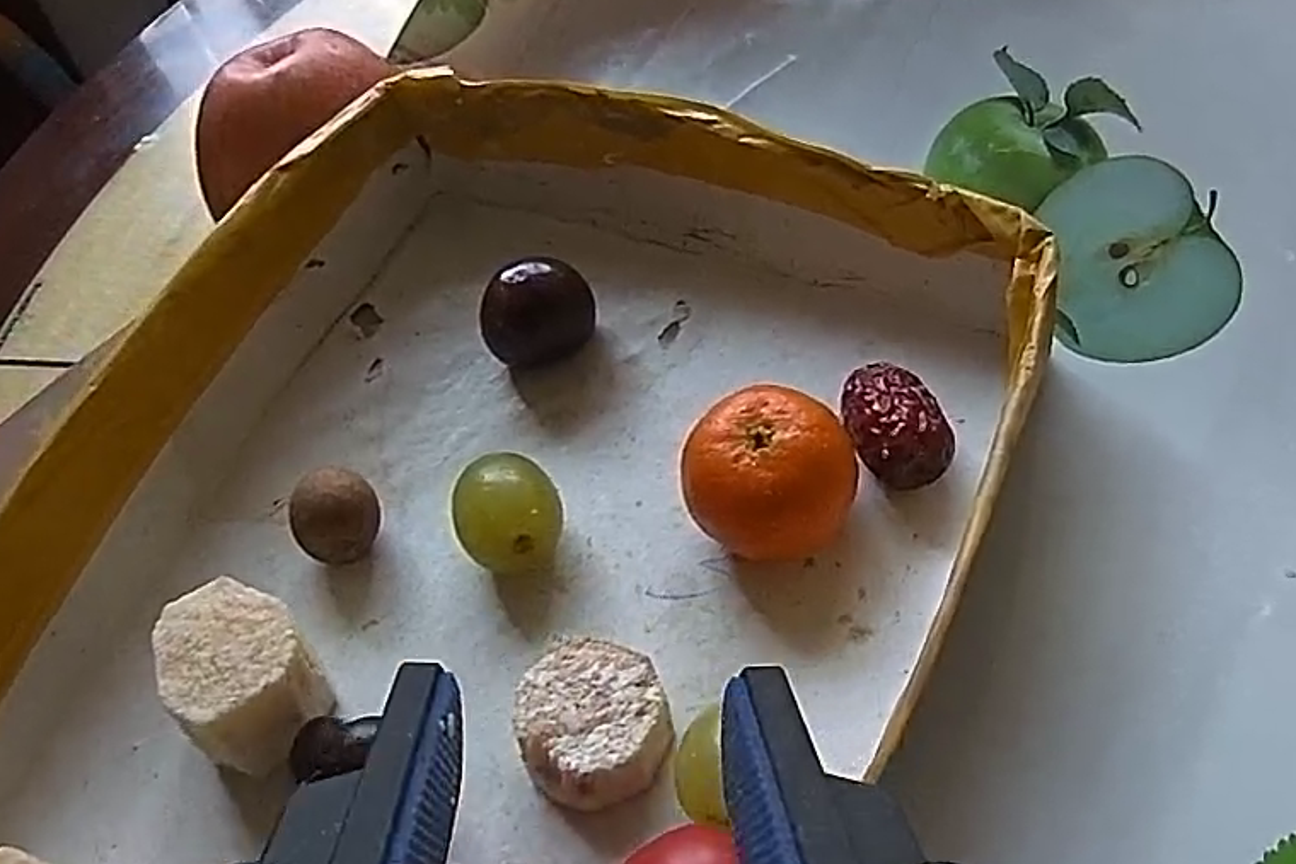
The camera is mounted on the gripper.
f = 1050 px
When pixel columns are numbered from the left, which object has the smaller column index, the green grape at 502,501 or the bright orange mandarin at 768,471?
the green grape
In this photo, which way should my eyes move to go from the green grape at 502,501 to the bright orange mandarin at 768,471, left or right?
right
